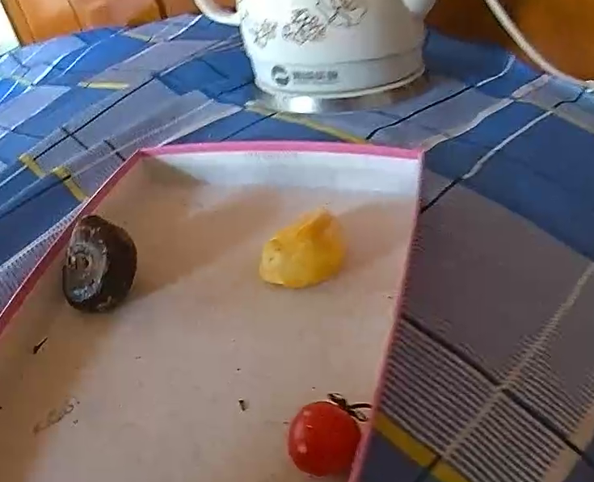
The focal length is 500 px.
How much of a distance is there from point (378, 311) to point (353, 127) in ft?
0.615

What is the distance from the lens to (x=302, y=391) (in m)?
0.195

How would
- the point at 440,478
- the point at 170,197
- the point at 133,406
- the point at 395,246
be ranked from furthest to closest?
the point at 170,197 → the point at 395,246 → the point at 133,406 → the point at 440,478

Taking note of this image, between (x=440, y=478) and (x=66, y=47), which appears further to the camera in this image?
(x=66, y=47)

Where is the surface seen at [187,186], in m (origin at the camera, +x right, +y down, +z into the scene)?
(-0.072, -0.039, 0.330)

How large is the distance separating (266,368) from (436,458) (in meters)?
0.081

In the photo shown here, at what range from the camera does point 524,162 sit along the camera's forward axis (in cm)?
31.3

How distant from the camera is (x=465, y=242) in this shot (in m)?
0.258

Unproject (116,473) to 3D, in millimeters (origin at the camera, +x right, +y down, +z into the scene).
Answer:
(-74, 92, 175)

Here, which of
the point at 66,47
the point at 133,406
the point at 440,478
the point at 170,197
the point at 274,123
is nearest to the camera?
the point at 440,478

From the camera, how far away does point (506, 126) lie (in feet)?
1.158

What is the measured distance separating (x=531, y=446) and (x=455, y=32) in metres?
0.455

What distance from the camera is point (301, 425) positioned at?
6.32 inches

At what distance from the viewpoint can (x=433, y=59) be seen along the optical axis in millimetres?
475

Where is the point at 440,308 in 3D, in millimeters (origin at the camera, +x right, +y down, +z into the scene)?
(67, 29, 225)

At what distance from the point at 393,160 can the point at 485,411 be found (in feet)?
0.485

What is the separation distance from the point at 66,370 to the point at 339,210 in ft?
0.560

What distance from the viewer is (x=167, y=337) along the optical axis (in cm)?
22.9

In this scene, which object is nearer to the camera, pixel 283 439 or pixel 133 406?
pixel 283 439

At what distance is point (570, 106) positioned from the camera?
1.252 feet

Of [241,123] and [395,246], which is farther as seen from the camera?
[241,123]

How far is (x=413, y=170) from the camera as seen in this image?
0.874 ft

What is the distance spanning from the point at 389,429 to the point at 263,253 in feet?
0.323
